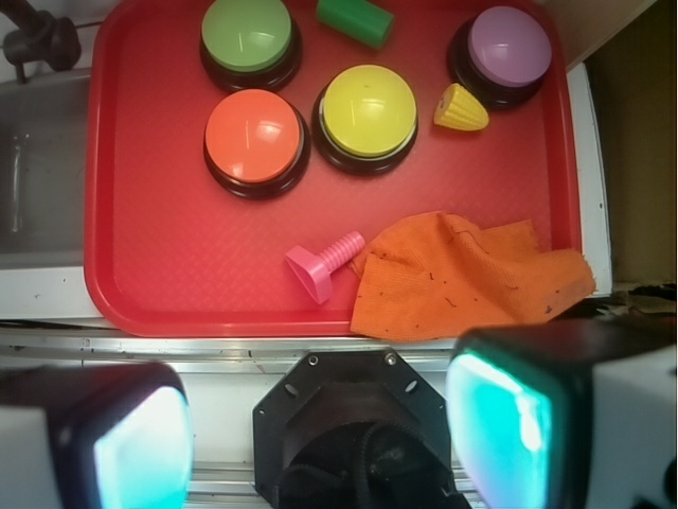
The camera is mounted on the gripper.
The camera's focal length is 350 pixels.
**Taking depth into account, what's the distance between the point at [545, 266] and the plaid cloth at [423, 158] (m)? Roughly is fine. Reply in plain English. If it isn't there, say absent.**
absent

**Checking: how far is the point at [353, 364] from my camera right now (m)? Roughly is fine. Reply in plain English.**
Looks like 0.27 m.

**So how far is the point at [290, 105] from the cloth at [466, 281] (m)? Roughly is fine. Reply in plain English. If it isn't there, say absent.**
It's about 0.19 m.

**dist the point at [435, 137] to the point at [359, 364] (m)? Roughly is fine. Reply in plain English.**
My estimate is 0.20 m.

